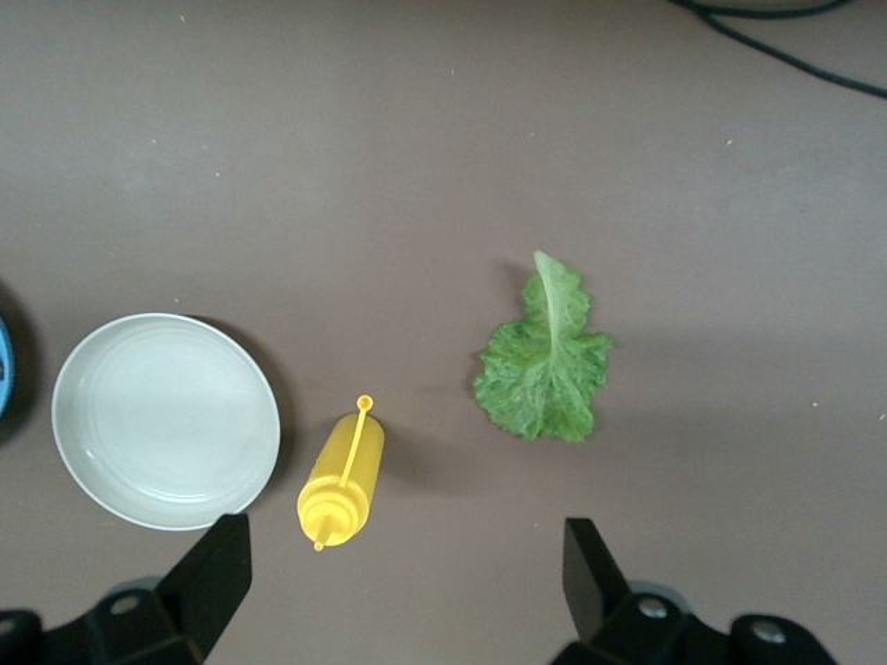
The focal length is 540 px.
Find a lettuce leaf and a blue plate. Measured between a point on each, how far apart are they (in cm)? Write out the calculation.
Lettuce leaf: at (537, 381), depth ≈ 46.3 cm
Blue plate: at (7, 370), depth ≈ 45.3 cm
Difference across the image ≈ 45.3 cm
Depth difference = 46.3 − 45.3 = 1.0 cm
Straight-line distance = √(difference across the image² + depth difference²) = √(45.3² + 1.0²) = 45.3 cm
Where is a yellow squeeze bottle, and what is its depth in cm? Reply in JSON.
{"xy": [334, 504], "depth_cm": 34.2}
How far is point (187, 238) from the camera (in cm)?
46.0
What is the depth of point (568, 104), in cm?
44.2
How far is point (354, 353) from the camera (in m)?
0.479
